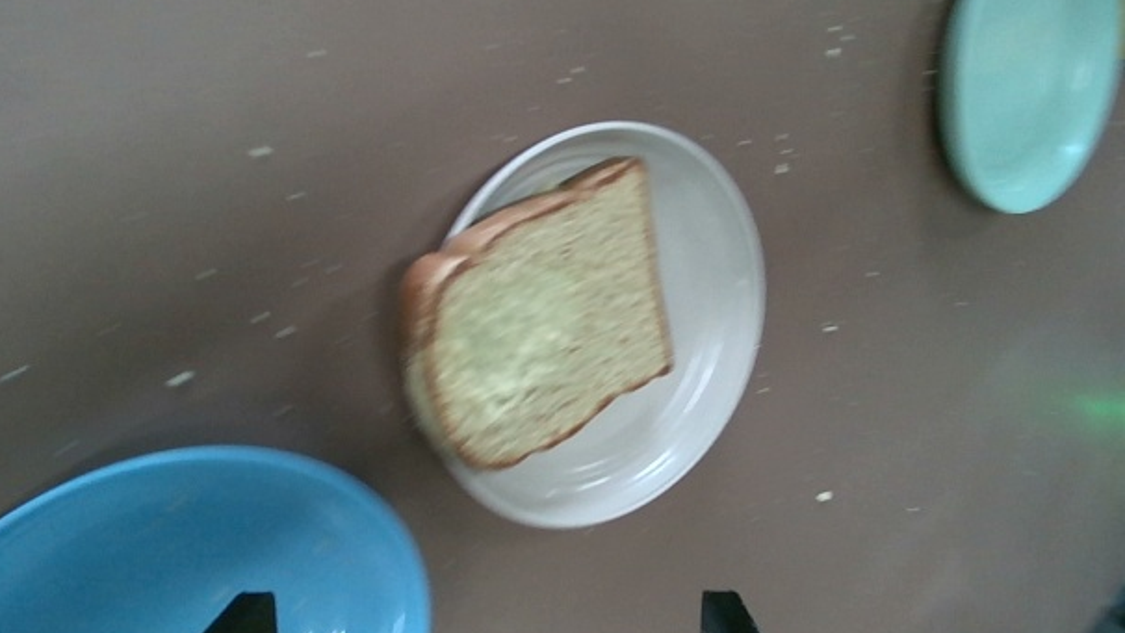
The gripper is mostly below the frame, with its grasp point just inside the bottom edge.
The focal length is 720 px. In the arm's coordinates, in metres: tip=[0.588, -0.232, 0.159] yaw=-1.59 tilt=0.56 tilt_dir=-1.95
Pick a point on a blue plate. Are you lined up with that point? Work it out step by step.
Blue plate: at (75, 600)
Going straight down, the gripper lands at: (308, 388)
Error right in the picture: about -0.096 m
Error up in the picture: about -0.064 m
Picture right, in the arm's axes = (cos(yaw), sin(yaw)) = (cos(-1.59), sin(-1.59)) = (-0.019, -1.000)
Picture up, in the arm's axes = (-sin(yaw), cos(yaw)) = (1.000, -0.019)
Move = error right * picture right + error up * picture up = -0.096 * (-0.019, -1.000) + (-0.064) * (1.000, -0.019) = (-0.062, 0.097) m
Target = tip + move = (0.588, -0.232) + (-0.062, 0.097) = (0.526, -0.135) m
Length of the move = sqrt((-0.062)^2 + 0.097^2) = 0.115 m
Lined up (within 0.02 m)? 0.115 >= 0.02, so no
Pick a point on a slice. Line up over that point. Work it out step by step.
Slice: at (533, 318)
Going straight down, the gripper lands at: (308, 388)
Error right in the picture: about 0.092 m
Error up in the picture: about 0.026 m
Picture right, in the arm's axes = (cos(yaw), sin(yaw)) = (cos(-1.59), sin(-1.59)) = (-0.019, -1.000)
Picture up, in the arm's axes = (-sin(yaw), cos(yaw)) = (1.000, -0.019)
Move = error right * picture right + error up * picture up = 0.092 * (-0.019, -1.000) + 0.026 * (1.000, -0.019) = (0.024, -0.092) m
Target = tip + move = (0.588, -0.232) + (0.024, -0.092) = (0.612, -0.324) m
Length of the move = sqrt(0.024^2 + (-0.092)^2) = 0.095 m
Lined up to begin with (within 0.02 m)? 0.095 >= 0.02, so no
